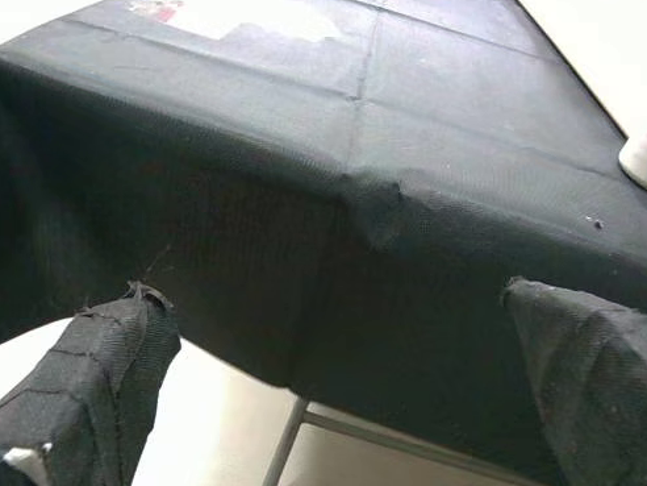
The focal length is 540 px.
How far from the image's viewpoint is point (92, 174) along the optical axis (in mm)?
222

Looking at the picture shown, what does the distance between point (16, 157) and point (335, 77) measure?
16.0 centimetres

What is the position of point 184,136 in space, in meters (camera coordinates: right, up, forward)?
(-0.054, 0.041, 0.209)

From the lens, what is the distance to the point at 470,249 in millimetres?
208

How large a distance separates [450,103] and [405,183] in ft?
0.359

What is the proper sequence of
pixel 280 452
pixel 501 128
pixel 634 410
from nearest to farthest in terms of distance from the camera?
1. pixel 634 410
2. pixel 501 128
3. pixel 280 452

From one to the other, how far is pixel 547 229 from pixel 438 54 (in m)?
0.202

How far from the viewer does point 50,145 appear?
0.719 feet

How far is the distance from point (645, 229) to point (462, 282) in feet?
0.277

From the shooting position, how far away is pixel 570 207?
0.751 feet

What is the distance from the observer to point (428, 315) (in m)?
0.221

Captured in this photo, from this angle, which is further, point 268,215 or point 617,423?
point 268,215

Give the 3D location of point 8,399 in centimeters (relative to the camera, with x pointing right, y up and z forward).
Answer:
(-3.9, -1.9, 6.5)

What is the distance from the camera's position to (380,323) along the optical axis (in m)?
0.227

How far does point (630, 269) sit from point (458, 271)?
0.063 meters

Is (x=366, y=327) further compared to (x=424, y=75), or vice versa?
(x=424, y=75)

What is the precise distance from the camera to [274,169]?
0.208m

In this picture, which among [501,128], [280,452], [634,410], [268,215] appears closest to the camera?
[634,410]

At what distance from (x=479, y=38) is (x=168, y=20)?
25.3cm

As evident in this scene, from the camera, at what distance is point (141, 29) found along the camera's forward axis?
0.894ft

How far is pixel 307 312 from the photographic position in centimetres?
23.2

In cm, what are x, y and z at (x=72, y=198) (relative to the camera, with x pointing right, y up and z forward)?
(-10.7, 1.9, 22.8)
